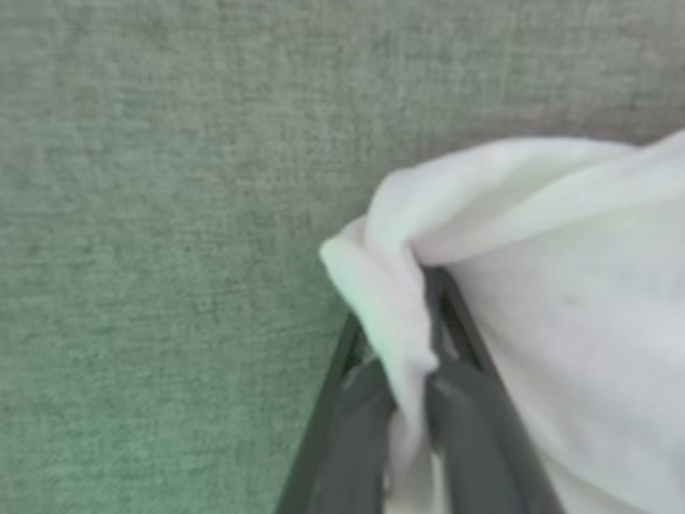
point (106, 283) z-depth: 9cm.
point (175, 168) / point (611, 29) distance: 6cm.
point (611, 29) distance from lens: 7cm.
measured depth of point (621, 91): 7cm.
